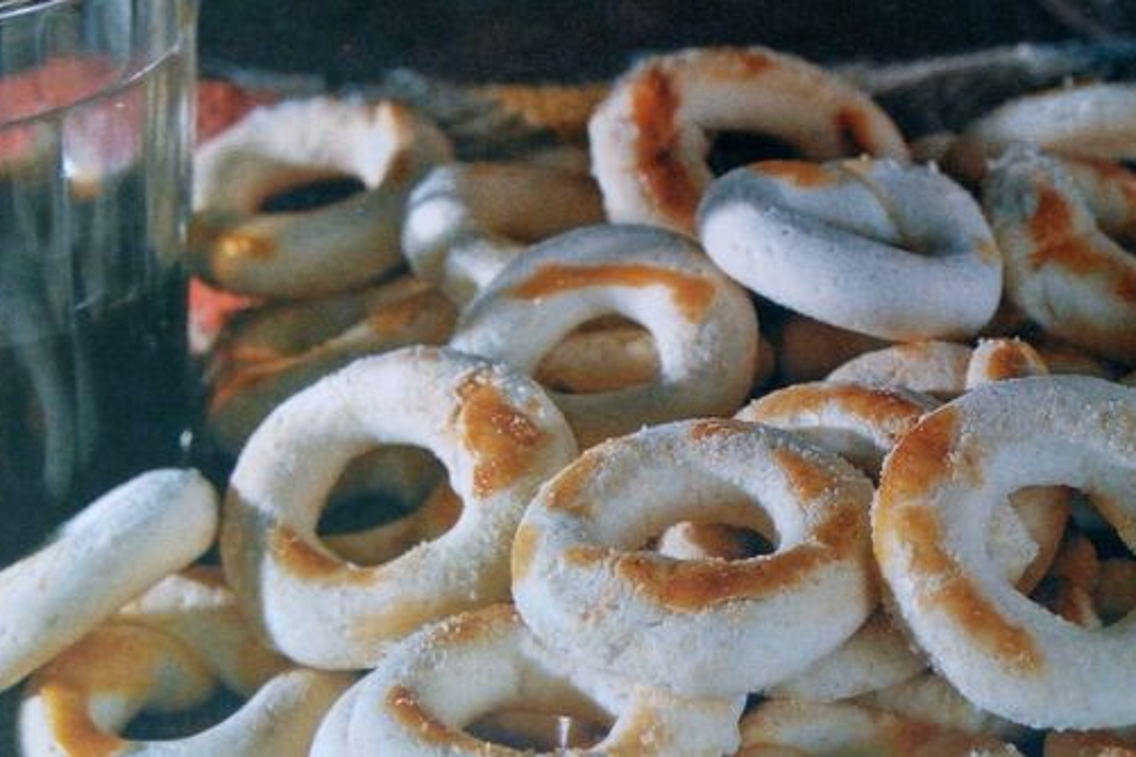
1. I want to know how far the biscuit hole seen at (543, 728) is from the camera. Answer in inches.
23.1 inches
